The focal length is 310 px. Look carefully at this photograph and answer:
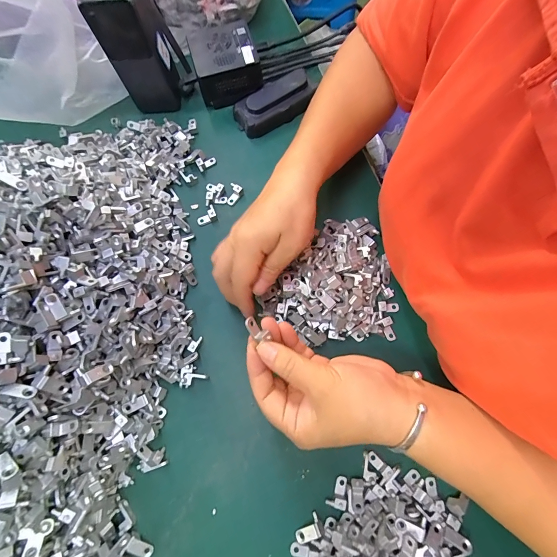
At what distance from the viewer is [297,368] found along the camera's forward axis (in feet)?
0.704

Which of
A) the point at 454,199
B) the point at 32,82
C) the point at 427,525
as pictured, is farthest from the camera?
the point at 32,82

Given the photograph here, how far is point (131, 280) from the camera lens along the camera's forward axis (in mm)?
285

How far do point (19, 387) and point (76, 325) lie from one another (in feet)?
0.186

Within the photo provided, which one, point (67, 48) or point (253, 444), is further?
point (67, 48)

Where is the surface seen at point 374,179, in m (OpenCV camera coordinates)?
(0.113, -0.117, 0.368)

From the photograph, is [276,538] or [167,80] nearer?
[276,538]

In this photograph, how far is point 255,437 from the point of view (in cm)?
29.6

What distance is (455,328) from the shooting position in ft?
0.740

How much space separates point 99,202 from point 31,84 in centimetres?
18.2

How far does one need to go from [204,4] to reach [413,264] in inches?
16.13

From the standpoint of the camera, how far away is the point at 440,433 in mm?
200

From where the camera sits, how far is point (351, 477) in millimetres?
278

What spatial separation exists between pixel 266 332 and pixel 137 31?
1.065 ft

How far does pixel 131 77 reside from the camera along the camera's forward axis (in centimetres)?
36.3

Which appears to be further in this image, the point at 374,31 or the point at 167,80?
the point at 167,80

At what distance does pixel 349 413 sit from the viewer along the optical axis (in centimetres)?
20.2

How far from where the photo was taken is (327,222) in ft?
1.142

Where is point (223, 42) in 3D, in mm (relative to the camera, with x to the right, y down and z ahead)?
(-65, -279, 368)

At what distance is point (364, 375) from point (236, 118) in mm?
337

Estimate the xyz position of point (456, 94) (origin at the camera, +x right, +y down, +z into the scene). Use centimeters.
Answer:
(11.0, -11.4, 19.3)

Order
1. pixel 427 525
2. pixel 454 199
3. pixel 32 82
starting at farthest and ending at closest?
pixel 32 82
pixel 427 525
pixel 454 199

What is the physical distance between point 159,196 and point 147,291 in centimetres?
11.2
